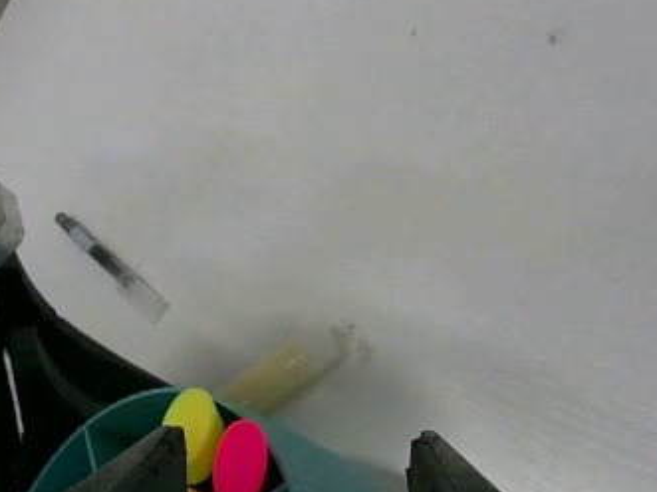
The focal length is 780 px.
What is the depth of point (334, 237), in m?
0.39
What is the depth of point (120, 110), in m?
0.55
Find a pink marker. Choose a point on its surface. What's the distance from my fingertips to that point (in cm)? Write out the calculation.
Where the fingertips would meet: pixel (294, 447), depth ~ 14.9 cm
Pink marker: pixel (239, 471), depth ~ 22.9 cm
Ahead = object depth - fingertip depth = 22.9 - 14.9 = 8.0 cm
Right of the fingertips ~ -1.9 cm
Down from the fingertips ~ 1.7 cm
Straight-line distance = sqrt(ahead**2 + right**2 + down**2) = sqrt(8.0**2 + (-1.9)**2 + 1.7**2) = 8.4 cm
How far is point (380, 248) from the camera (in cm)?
37.3
